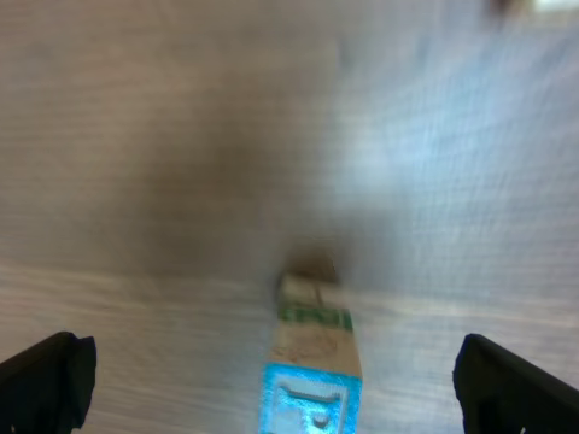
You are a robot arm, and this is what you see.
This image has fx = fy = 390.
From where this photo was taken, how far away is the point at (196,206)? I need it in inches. It's 8.1 in away.
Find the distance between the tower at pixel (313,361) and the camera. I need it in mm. Approximately 121 mm.
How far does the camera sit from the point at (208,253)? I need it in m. I'd estimate 0.210 m.
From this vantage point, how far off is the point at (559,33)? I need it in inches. Roughly 7.1 in from the viewpoint.
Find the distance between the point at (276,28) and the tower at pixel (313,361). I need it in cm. Roughly 15.3 cm.
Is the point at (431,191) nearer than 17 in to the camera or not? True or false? true
